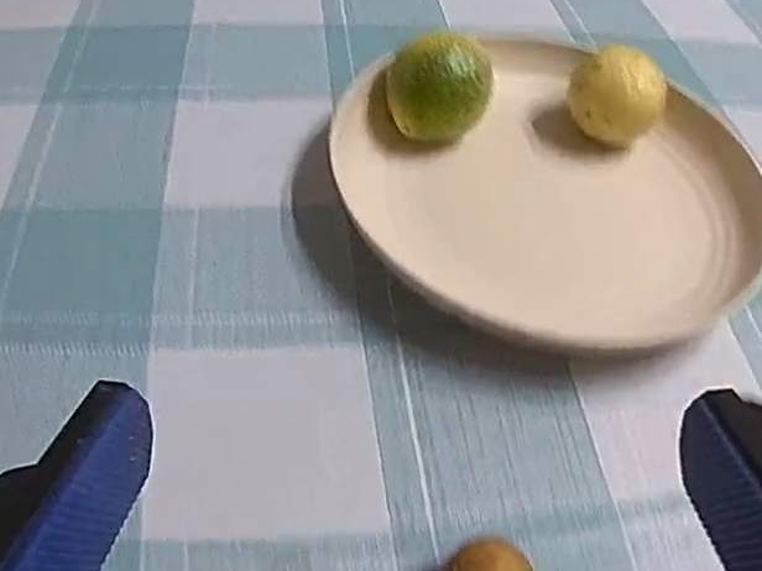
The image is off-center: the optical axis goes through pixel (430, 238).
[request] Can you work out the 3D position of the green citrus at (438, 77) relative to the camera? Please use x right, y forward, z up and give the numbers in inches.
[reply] (0.4, 14.3, 2.1)
